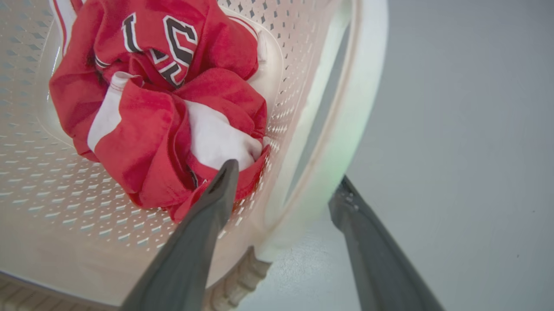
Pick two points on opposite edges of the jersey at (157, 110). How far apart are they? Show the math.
Physical size ≈ 18.1 cm
Endpoints: (56, 110), (266, 110)
Apparent size = 266 - 56 = 210 px
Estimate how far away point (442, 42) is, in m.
0.251
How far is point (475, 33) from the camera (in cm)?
25.2
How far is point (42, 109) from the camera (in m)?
0.217
